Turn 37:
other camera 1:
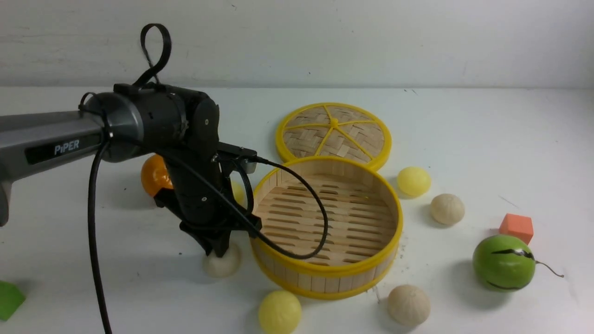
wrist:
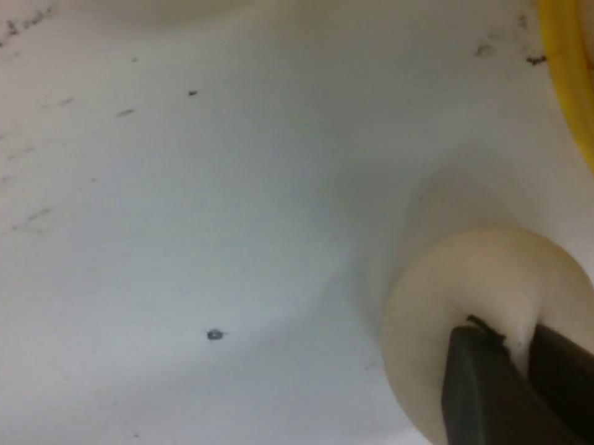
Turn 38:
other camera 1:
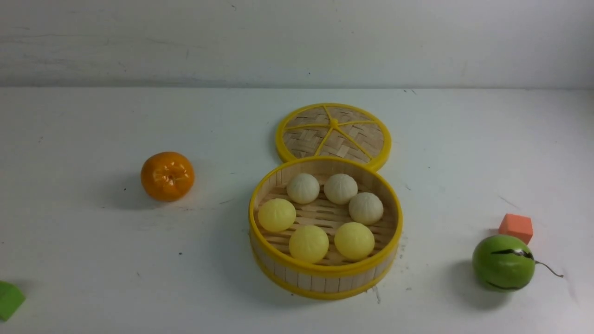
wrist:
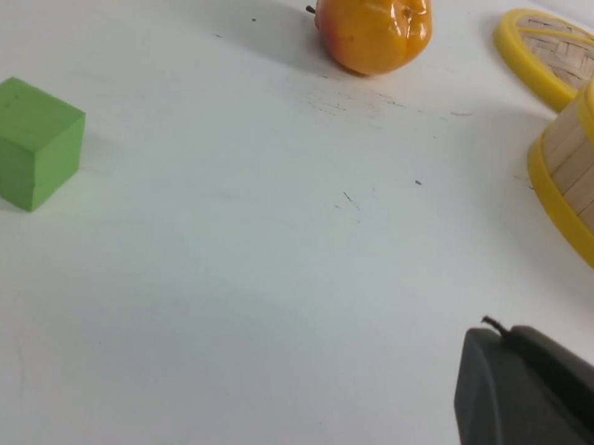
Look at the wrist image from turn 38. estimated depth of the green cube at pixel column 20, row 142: 8.1 in.
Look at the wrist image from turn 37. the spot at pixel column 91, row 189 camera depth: 5.1 in.
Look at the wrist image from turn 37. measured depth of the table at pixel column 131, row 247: 5.3 in.
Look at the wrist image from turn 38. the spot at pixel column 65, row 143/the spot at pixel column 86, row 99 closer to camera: The spot at pixel column 65, row 143.
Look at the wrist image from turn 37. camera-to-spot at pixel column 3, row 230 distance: 5.2 in.
